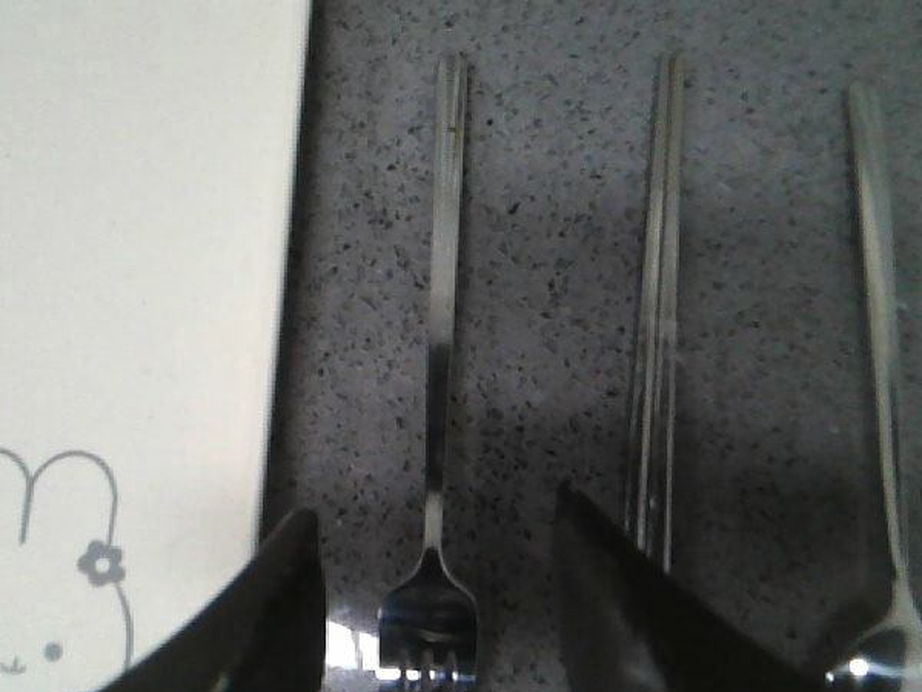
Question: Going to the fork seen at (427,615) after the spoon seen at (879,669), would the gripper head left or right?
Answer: left

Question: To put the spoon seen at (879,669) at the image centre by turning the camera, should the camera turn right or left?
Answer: right

